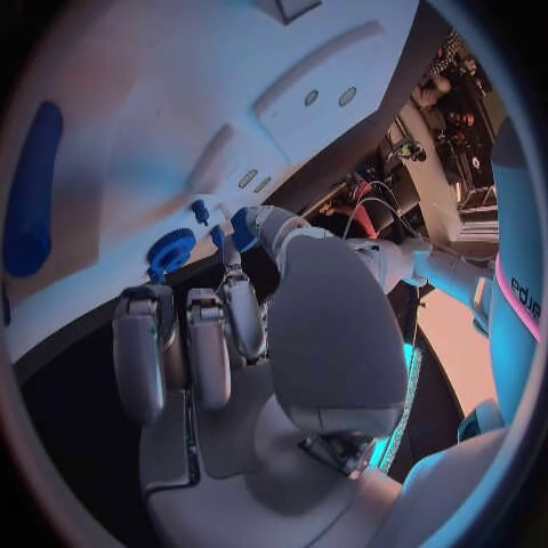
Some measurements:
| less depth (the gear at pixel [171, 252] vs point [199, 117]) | Point [199, 117]. |
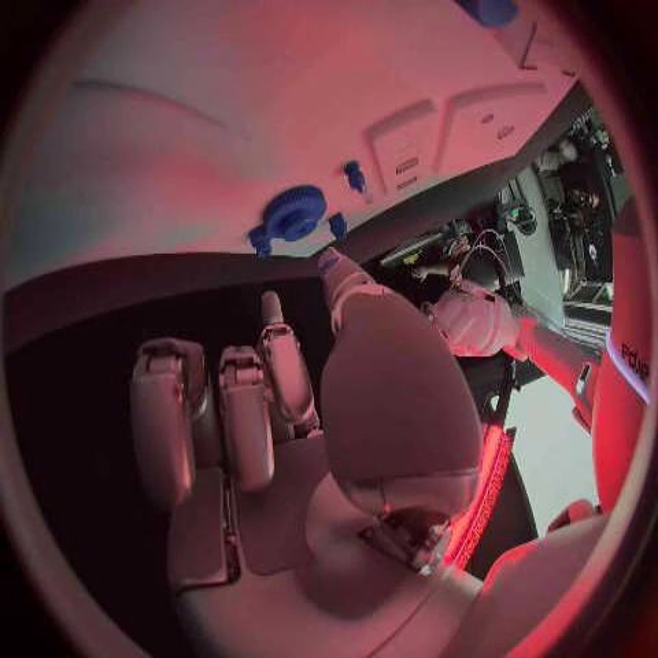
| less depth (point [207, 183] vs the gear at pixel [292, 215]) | Point [207, 183]. |
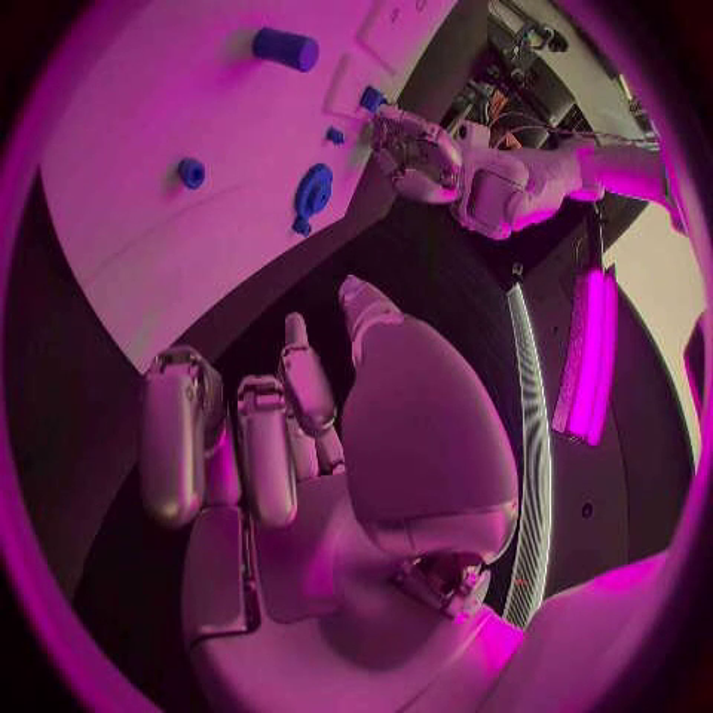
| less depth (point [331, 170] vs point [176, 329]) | Point [176, 329]. |
